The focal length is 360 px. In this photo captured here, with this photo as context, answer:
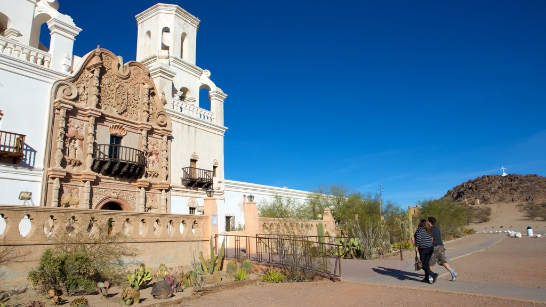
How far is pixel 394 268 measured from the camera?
40.4 ft

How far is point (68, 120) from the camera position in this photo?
16.5 m

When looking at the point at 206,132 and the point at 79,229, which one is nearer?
the point at 79,229

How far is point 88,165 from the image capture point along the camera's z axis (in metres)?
16.6

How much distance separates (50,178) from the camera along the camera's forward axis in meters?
15.4

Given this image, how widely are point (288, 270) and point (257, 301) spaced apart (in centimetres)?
305

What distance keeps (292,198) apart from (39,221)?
2677 centimetres

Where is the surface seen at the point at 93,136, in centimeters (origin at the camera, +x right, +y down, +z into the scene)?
(-867, -84, 1719)

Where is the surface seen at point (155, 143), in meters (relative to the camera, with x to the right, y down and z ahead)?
(-6.73, -0.60, 20.44)

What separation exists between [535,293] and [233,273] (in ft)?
27.7

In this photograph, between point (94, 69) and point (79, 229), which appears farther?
point (94, 69)

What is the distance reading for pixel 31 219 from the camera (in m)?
9.27

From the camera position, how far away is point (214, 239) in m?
14.4

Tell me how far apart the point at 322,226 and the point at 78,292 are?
13.3 meters

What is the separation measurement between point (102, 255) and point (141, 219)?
2.07 meters

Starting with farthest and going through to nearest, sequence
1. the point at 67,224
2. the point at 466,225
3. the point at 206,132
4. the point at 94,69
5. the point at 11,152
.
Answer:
the point at 466,225, the point at 206,132, the point at 94,69, the point at 11,152, the point at 67,224

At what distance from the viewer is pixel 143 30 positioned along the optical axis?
26.3 metres

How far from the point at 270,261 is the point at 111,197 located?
9254 mm

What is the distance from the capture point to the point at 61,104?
634 inches

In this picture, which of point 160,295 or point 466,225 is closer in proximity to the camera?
point 160,295

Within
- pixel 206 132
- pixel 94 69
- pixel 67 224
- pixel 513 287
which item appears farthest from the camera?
pixel 206 132

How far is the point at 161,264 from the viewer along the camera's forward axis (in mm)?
12141

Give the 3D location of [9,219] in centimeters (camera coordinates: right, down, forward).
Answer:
(-647, 163, 873)
